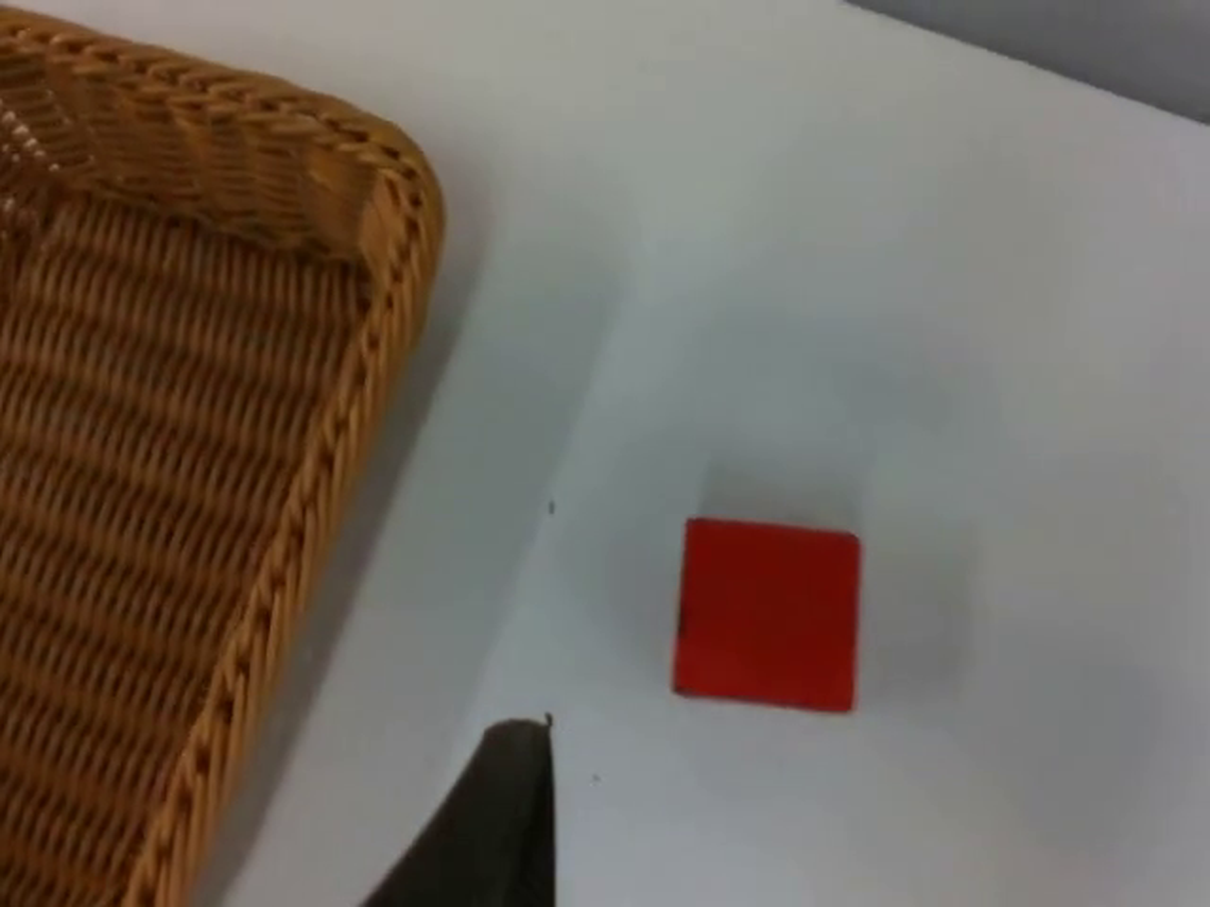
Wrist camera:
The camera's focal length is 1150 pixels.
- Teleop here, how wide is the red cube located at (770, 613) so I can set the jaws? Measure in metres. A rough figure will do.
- Roughly 0.05 metres.
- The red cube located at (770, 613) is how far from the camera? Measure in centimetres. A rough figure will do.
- Its depth is about 31 centimetres.
